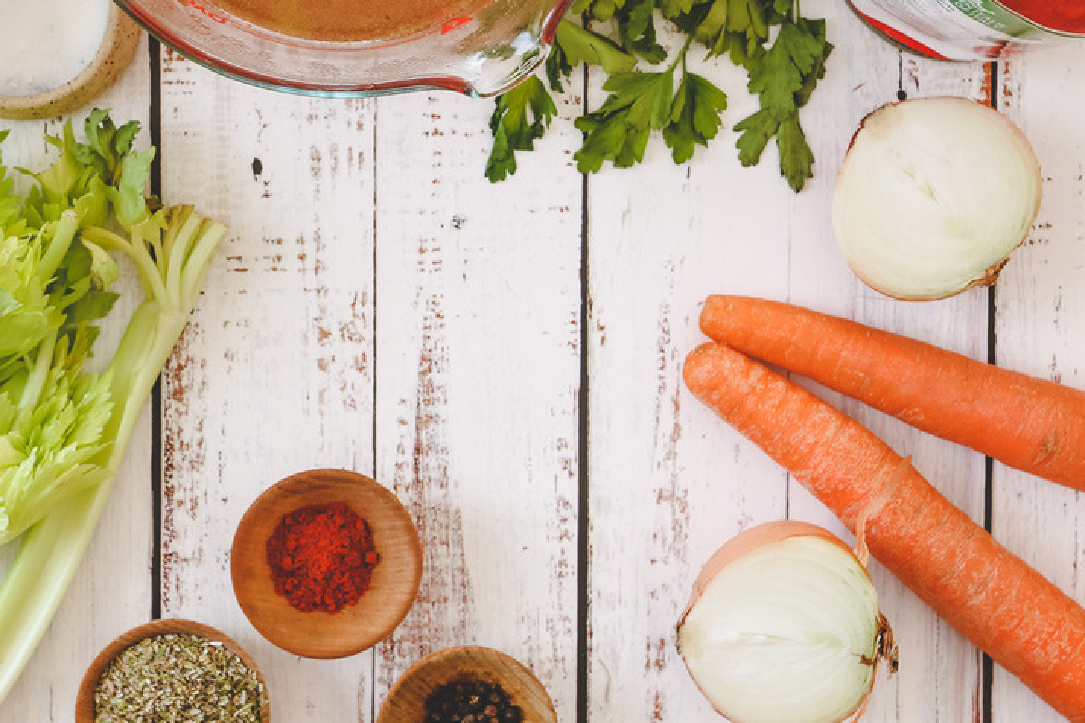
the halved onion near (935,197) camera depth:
47.4 centimetres
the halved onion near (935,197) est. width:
7.5 centimetres
